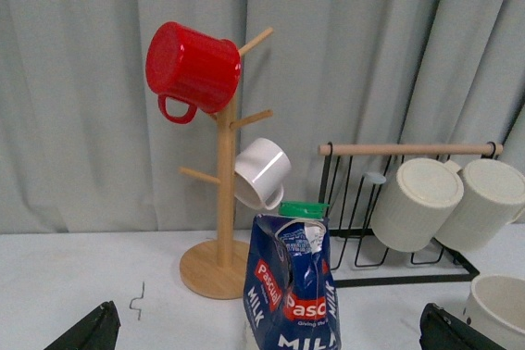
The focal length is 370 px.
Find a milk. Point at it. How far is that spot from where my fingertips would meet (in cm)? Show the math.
Where the fingertips would meet: pixel (261, 306), depth ≈ 10.2 cm
Milk: pixel (293, 324), depth ≈ 23.5 cm
Ahead = object depth − fingertip depth = 23.5 − 10.2 = 13.3 cm
Right of the fingertips ≈ 3.2 cm
Down from the fingertips ≈ 4.0 cm
Straight-line distance = √(ahead² + right² + down²) = √(13.3² + 3.2² + 4.0²) = 14.3 cm
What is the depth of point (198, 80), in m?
0.337
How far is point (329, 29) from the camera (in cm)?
43.8
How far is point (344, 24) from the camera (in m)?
0.439
